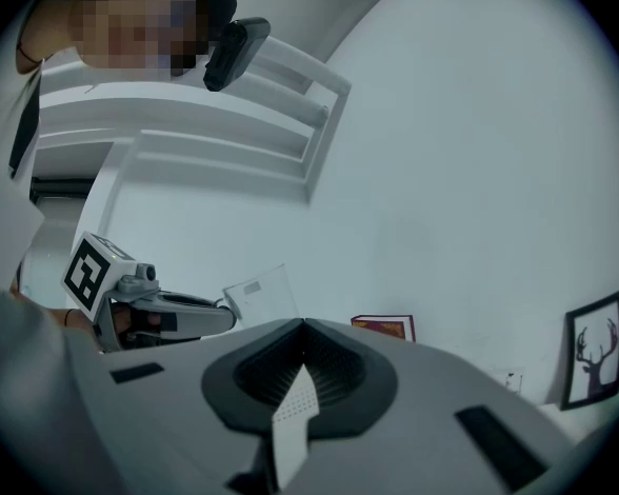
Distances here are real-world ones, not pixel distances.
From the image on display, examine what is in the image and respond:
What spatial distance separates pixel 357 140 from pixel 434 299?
576 mm

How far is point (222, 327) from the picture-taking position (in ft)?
0.48

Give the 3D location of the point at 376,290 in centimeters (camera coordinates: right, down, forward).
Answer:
(20.4, 13.0, 45.9)

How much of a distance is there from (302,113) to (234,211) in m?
0.56

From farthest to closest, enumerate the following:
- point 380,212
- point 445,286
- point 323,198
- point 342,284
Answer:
1. point 323,198
2. point 342,284
3. point 380,212
4. point 445,286

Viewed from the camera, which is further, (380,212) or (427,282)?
(380,212)

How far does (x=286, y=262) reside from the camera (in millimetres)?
644

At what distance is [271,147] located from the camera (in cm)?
75.7

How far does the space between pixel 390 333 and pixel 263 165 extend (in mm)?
823

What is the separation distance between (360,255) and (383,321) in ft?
0.76

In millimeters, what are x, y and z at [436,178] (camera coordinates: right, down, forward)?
(316, -167, 316)

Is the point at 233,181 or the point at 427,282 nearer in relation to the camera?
the point at 427,282

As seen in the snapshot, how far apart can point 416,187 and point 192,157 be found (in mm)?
837

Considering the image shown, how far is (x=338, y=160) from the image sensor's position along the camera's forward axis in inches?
23.75

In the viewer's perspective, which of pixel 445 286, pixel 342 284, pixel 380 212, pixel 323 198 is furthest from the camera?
pixel 323 198

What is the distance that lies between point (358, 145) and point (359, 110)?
0.556 ft

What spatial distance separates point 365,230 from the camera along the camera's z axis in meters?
0.50

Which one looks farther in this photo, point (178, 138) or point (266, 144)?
point (266, 144)

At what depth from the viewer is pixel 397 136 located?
0.39 metres

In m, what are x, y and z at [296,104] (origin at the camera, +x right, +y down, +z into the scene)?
(-0.054, -0.656, 0.575)

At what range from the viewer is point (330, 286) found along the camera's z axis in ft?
2.07

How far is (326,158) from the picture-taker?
0.67 meters

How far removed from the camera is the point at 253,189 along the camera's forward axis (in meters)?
0.65
